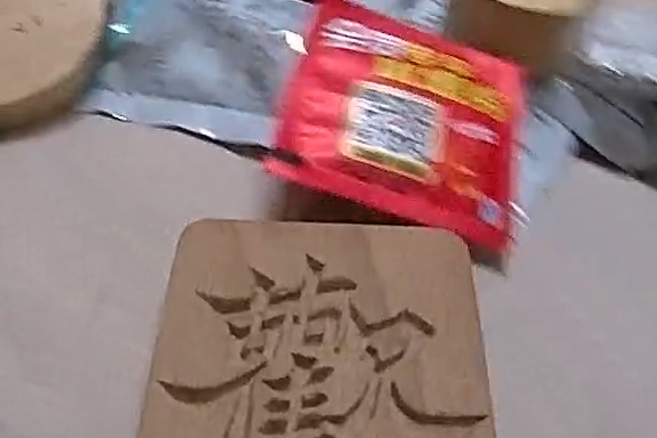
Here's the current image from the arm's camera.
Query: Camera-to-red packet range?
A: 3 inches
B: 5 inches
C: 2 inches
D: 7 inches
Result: D
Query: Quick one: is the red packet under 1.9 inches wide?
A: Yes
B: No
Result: B
